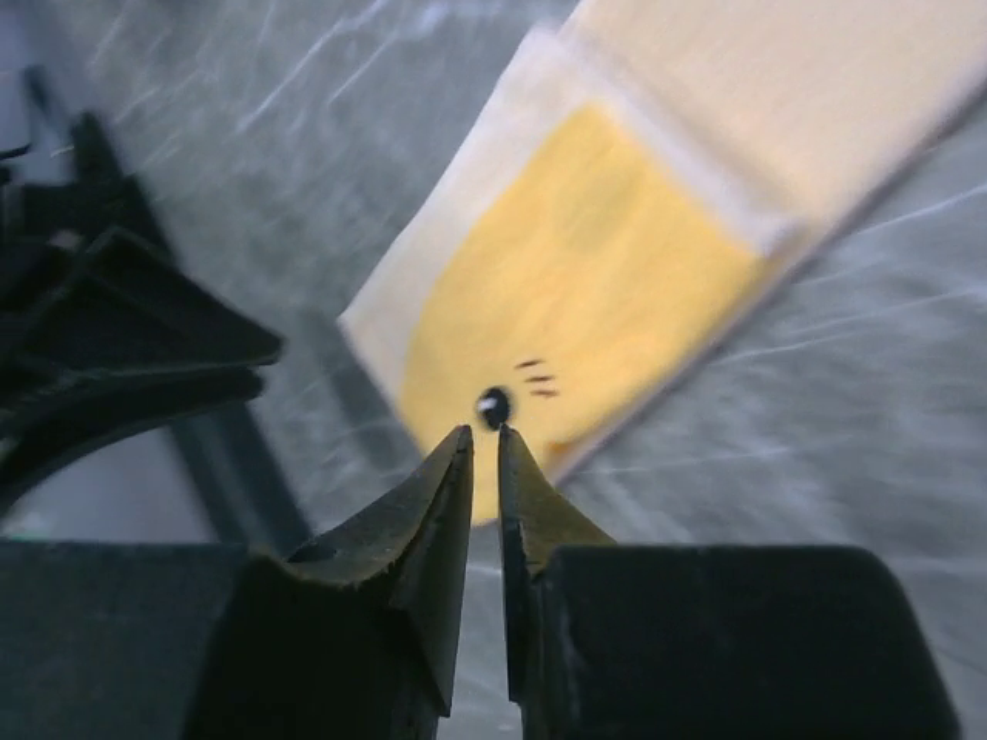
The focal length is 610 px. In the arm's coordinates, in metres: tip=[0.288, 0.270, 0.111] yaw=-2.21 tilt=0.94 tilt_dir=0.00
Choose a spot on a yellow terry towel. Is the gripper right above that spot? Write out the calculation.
Yellow terry towel: at (583, 245)
Where the gripper would land: (639, 390)
Gap right in the image ≈ -0.026 m
Gap up in the image ≈ 0.049 m
Image right, in the arm's axes = (cos(yaw), sin(yaw)) = (cos(-2.21), sin(-2.21)) = (-0.597, -0.803)
Image up, in the arm's axes = (-sin(yaw), cos(yaw)) = (0.803, -0.597)
Move = gap right × image right + gap up × image up = -0.026 × (-0.597, -0.803) + 0.049 × (0.803, -0.597) = (0.055, -0.008) m
Goal = tip + move = (0.288, 0.270) + (0.055, -0.008) = (0.343, 0.262) m
Distance to move = √(0.055² + (-0.008)²) = 0.056 m
Lined up (within 0.02 m)? 0.056 ≥ 0.02, so no
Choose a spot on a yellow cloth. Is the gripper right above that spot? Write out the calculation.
Yellow cloth: at (597, 276)
Where the gripper would land: (639, 390)
Gap right in the image ≈ -0.020 m
Gap up in the image ≈ 0.039 m
Image right, in the arm's axes = (cos(yaw), sin(yaw)) = (cos(-2.21), sin(-2.21)) = (-0.597, -0.803)
Image up, in the arm's axes = (-sin(yaw), cos(yaw)) = (0.803, -0.597)
Move = gap right × image right + gap up × image up = -0.020 × (-0.597, -0.803) + 0.039 × (0.803, -0.597) = (0.043, -0.007) m
Goal = tip + move = (0.288, 0.270) + (0.043, -0.007) = (0.331, 0.263) m
Distance to move = √(0.043² + (-0.007)²) = 0.044 m
Lined up (within 0.02 m)? 0.044 ≥ 0.02, so no
